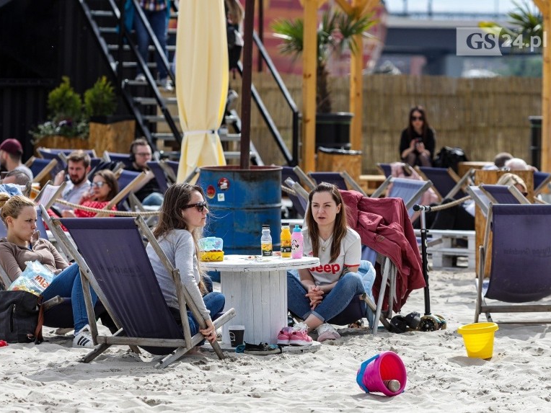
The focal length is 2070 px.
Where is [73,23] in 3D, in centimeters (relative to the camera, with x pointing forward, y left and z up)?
(2702, 264, 239)

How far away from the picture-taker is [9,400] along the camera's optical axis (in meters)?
8.55

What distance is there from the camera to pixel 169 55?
90.8 feet

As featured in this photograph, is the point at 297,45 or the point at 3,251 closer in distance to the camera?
the point at 3,251

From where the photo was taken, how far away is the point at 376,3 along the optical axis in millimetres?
28618

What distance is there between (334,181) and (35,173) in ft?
14.8

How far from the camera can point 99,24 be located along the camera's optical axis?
2773cm

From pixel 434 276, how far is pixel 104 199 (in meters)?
2.80

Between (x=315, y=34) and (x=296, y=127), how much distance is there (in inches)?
45.2

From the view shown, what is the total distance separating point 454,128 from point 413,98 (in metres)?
1.11

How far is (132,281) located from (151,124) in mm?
17371

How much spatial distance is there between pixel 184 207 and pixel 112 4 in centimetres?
1564

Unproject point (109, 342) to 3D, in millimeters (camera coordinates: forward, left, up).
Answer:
(10106, 807, -661)

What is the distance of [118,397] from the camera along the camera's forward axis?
8625mm

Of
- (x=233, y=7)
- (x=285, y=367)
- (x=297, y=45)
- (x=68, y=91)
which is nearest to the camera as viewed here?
(x=285, y=367)

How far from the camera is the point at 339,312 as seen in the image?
37.5 feet

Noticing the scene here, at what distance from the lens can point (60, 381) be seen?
30.2 feet

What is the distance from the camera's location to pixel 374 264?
12414 millimetres

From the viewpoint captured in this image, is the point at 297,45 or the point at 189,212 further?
the point at 297,45

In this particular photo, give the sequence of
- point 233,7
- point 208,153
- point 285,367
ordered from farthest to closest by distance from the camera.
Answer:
point 233,7 → point 208,153 → point 285,367

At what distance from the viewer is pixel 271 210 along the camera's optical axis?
1498 centimetres

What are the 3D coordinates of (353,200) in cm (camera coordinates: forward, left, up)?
(1223, -46, 3)

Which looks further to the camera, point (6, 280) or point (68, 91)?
point (68, 91)
